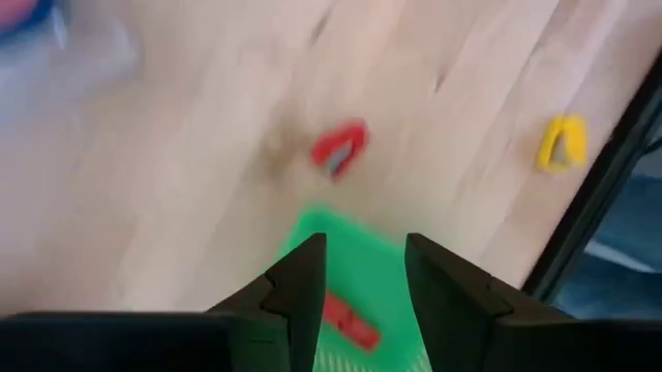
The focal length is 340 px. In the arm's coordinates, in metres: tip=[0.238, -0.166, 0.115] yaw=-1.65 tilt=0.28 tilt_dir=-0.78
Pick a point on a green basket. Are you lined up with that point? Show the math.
Green basket: pixel (366, 277)
Where the gripper would land: (315, 192)
Error right in the picture ~ 0.038 m
Error up in the picture ~ -0.065 m
Picture right, in the arm's axes = (cos(yaw), sin(yaw)) = (cos(-1.65), sin(-1.65)) = (-0.079, -0.997)
Picture up, in the arm's axes = (-sin(yaw), cos(yaw)) = (0.997, -0.079)
Move = error right * picture right + error up * picture up = 0.038 * (-0.079, -0.997) + (-0.065) * (0.997, -0.079) = (-0.068, -0.033) m
New position = tip + move = (0.238, -0.166) + (-0.068, -0.033) = (0.170, -0.199) m
Distance to move = sqrt((-0.068)**2 + (-0.033)**2) = 0.076 m
Lined up (within 0.02 m)? 0.076 >= 0.02, so no
